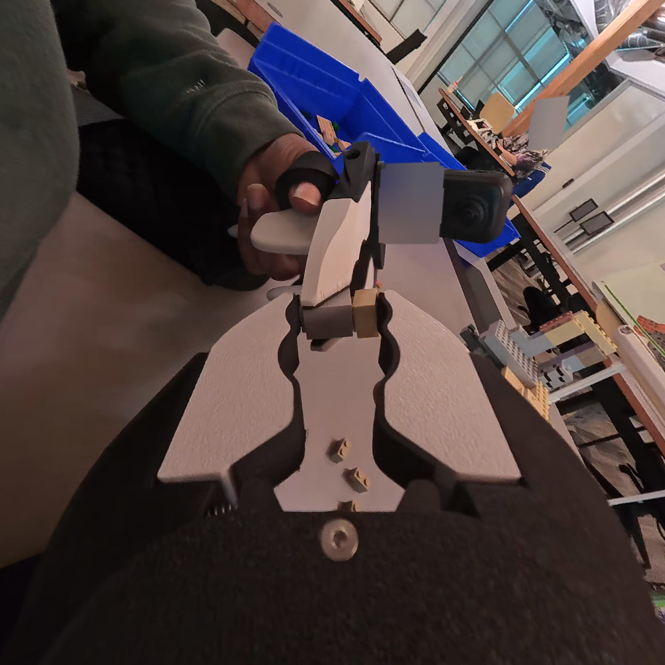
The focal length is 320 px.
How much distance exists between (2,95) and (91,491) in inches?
6.95

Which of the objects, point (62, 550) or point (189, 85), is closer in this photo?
point (62, 550)

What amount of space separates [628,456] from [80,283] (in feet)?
14.18

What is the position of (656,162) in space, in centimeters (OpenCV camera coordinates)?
(413.8, -218.2, 383.4)

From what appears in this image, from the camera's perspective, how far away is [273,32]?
428 millimetres

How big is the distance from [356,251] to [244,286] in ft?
0.51

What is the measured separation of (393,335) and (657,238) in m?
5.56

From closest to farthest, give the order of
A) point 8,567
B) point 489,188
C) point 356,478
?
point 8,567 → point 489,188 → point 356,478

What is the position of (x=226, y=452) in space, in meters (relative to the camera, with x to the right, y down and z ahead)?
(-0.022, 0.025, 0.068)

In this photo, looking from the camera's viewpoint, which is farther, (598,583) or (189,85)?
(189,85)

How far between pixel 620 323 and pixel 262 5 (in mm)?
835

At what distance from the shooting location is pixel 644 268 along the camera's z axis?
0.43 metres

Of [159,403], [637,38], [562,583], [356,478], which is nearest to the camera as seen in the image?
[562,583]

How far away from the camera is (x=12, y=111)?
138mm

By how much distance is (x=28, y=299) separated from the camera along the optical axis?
0.598 ft

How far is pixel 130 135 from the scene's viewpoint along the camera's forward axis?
0.27 m

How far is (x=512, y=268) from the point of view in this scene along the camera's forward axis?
4.45m

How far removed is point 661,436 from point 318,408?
5.419ft

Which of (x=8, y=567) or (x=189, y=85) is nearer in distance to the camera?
(x=8, y=567)

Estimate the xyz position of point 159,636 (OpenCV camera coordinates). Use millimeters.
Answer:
(-22, 38, 43)

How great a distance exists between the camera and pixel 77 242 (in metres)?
0.21

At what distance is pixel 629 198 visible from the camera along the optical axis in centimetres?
392.7

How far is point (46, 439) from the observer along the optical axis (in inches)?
6.27
